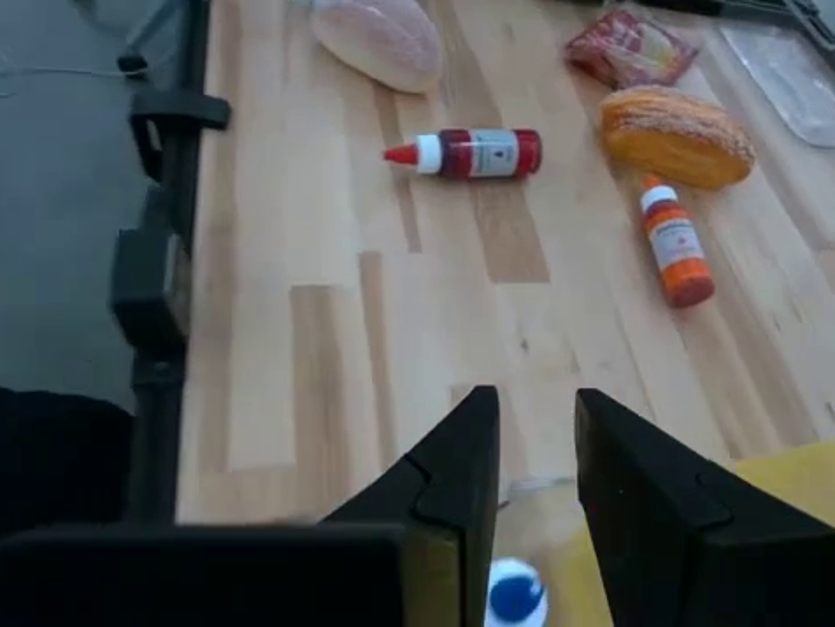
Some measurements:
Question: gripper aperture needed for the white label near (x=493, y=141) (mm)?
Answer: 35

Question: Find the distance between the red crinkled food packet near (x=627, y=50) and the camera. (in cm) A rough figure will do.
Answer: 58

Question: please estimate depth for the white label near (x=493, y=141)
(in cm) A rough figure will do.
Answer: 42

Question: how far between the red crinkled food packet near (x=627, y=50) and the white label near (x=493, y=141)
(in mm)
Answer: 255

